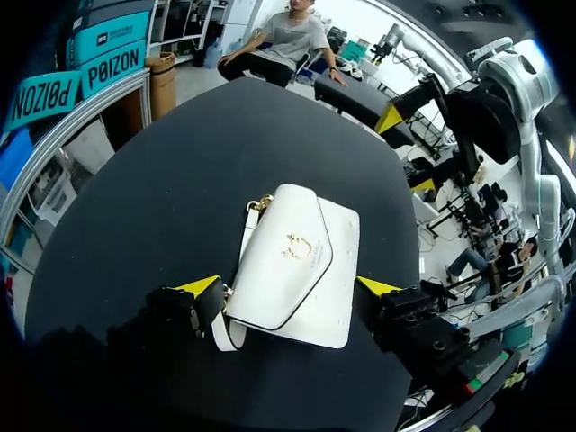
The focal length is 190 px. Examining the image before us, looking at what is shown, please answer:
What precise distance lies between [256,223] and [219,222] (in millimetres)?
55

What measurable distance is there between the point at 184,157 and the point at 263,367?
0.351 meters

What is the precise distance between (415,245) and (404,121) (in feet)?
1.123

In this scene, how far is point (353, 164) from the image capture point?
461mm

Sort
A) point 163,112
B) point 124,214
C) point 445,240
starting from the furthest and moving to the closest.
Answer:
point 445,240
point 163,112
point 124,214

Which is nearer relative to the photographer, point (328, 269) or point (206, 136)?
point (328, 269)

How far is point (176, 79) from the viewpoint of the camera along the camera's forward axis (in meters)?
1.947

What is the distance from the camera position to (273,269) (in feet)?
0.642

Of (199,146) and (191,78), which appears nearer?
(199,146)

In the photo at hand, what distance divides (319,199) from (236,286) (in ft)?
0.550

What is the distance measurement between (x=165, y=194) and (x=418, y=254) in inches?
21.14

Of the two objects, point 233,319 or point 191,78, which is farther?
point 191,78

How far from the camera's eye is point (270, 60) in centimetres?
113.5

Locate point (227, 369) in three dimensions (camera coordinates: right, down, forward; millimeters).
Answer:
(-71, 183, 160)

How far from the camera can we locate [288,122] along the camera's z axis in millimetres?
465

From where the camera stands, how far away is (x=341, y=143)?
0.501 meters

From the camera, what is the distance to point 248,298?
17.3 centimetres

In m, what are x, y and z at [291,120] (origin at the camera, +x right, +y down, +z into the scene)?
(0.010, -0.257, 0.477)

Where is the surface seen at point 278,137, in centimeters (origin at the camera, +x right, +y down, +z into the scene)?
(-2.1, -17.7, 41.3)

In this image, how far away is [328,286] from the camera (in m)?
0.204

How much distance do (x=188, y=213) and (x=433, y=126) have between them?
542.8cm

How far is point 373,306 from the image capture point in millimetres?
79

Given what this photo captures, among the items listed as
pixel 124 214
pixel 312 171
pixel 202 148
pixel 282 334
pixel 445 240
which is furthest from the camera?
pixel 445 240
